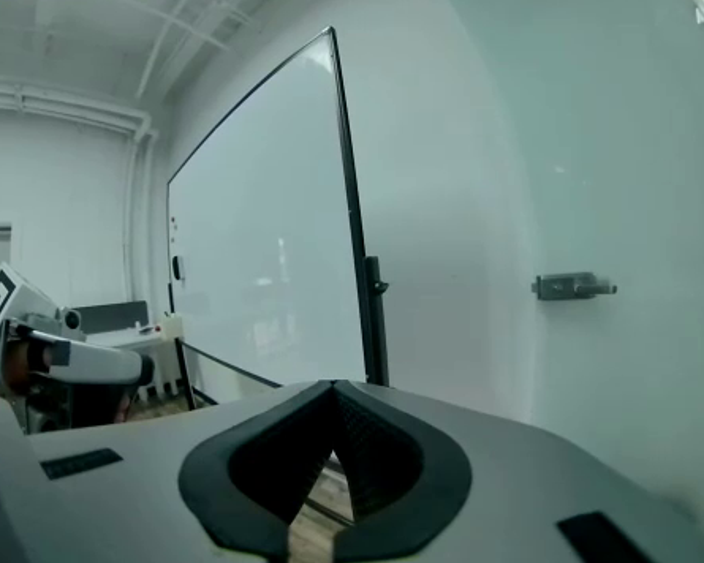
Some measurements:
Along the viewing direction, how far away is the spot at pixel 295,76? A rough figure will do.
19 inches

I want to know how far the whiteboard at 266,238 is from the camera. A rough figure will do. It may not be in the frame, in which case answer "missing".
24 inches

